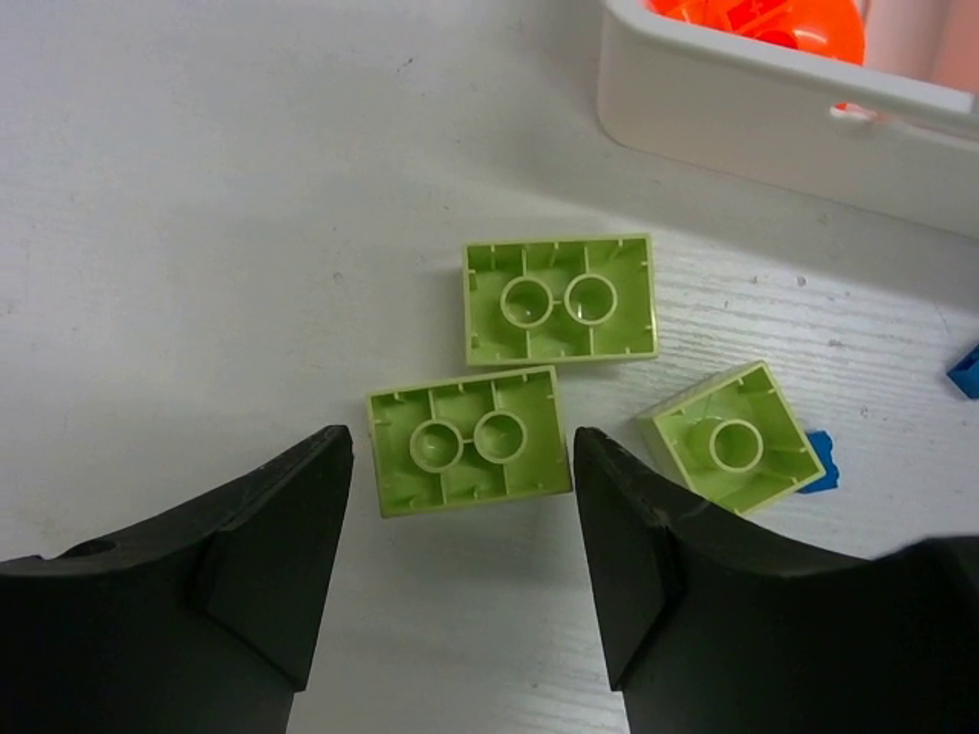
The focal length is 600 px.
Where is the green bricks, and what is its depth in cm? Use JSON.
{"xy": [560, 300], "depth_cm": 15.1}
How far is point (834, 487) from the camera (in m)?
0.159
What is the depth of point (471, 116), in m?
0.176
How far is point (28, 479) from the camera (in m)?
0.170
